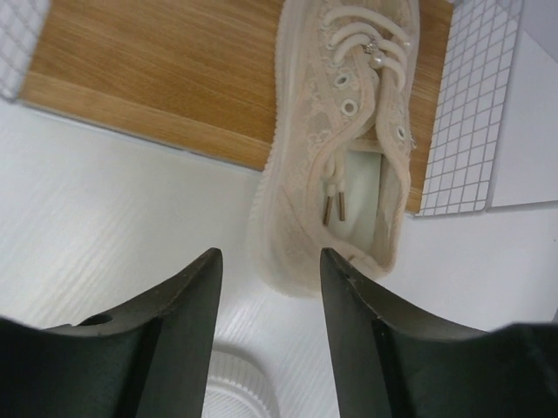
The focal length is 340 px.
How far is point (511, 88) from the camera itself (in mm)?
312

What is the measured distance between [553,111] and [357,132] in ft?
0.90

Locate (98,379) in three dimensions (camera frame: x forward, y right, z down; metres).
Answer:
(0.053, -0.028, 0.026)

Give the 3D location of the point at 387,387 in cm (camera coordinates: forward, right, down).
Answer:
(6.4, 2.1, 3.3)

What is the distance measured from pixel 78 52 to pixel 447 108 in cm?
27.3

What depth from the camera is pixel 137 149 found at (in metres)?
0.23

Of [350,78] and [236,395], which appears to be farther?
[236,395]

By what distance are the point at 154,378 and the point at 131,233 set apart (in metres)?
0.18

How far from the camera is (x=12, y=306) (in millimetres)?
210

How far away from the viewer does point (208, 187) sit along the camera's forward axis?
24.5 centimetres

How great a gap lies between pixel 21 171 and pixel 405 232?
11.07 inches

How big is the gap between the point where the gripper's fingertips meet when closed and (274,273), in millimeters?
49

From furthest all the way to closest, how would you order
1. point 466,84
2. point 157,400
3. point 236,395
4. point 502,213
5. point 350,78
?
point 502,213
point 466,84
point 236,395
point 350,78
point 157,400

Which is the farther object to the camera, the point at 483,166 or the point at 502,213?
the point at 502,213

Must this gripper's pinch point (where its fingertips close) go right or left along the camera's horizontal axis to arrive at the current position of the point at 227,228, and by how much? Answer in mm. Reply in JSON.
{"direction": "left", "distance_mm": 34}

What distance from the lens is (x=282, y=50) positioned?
231 millimetres

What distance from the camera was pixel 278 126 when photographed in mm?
227

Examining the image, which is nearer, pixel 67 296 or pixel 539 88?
pixel 67 296

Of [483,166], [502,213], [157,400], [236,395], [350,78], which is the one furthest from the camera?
[502,213]

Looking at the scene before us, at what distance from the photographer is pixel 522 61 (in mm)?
324

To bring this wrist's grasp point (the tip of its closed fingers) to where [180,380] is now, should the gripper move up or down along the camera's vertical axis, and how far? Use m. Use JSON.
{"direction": "down", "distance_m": 0.023}

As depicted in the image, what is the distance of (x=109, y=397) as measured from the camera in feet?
0.18

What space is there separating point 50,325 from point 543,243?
16.20 inches

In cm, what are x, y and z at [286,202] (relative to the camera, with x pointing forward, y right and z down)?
(17.4, 0.4, -0.5)

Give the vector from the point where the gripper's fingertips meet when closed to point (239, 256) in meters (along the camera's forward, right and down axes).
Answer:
(0.098, -0.025, 0.012)

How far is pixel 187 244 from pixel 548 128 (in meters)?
0.35

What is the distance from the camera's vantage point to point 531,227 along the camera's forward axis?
0.32 meters
